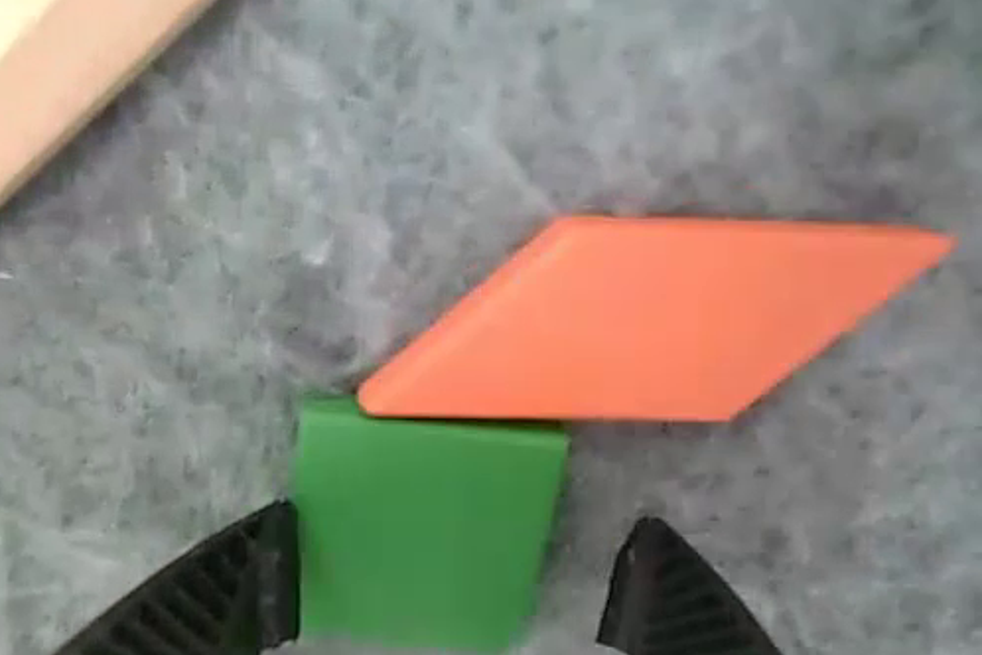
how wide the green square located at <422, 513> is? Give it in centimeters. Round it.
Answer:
3 cm
